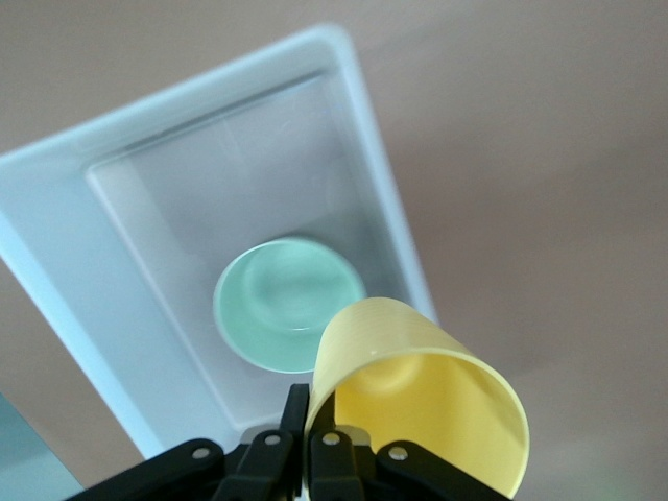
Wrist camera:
Query: What is the distance between the camera and the bin at pixel (62,231)? No need to be exact.
Result: 302 mm
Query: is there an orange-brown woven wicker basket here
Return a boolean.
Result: False
Query: cup visible? Return a boolean.
Result: True
Query: What's the z-distance of the spot at pixel (237,144) from the camera? No need to be exact.
Result: 324 mm
